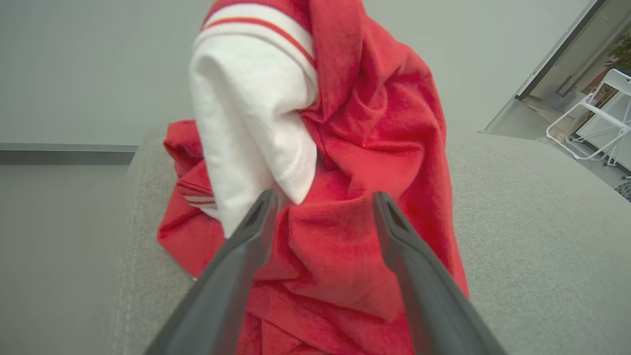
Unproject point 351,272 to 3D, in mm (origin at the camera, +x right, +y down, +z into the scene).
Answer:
(17, 46, 115)

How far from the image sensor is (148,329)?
0.142 meters

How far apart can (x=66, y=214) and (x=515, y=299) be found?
2.447 feet

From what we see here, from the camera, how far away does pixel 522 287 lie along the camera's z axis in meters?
0.217

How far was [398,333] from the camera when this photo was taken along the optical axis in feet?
0.425

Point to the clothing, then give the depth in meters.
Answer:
(374,123), 0.123 meters

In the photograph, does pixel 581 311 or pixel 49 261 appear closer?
pixel 581 311

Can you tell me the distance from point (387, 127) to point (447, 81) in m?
0.772

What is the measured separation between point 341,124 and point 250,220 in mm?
67

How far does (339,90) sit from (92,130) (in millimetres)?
644

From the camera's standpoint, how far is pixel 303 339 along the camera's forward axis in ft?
0.420

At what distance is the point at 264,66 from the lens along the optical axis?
0.307ft

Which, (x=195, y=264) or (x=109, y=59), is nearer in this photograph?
(x=195, y=264)

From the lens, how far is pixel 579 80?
3.045 meters

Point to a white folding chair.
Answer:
(596, 123)

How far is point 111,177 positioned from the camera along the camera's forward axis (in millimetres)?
573

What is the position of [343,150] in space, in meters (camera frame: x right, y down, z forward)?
(0.015, -0.014, 0.126)

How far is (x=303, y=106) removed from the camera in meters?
0.113
